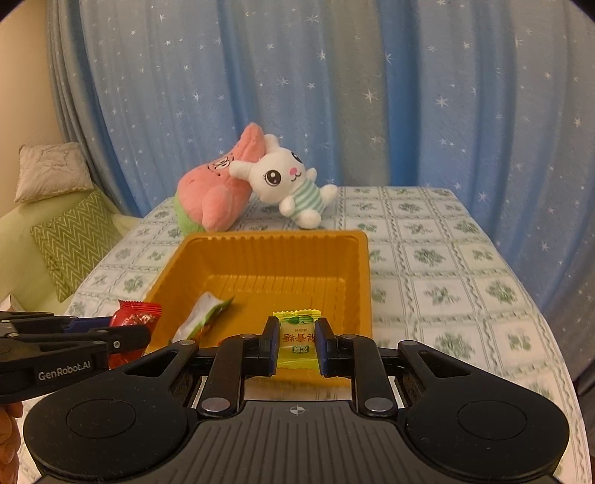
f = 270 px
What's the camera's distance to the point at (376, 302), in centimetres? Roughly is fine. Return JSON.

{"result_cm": 35}

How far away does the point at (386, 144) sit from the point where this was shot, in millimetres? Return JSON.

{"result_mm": 580}

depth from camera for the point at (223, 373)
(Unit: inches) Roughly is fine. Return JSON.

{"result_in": 3}

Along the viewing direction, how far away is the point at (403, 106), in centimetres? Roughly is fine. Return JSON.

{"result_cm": 58}

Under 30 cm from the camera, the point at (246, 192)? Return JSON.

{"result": false}

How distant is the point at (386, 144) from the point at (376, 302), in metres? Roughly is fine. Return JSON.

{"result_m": 0.41}

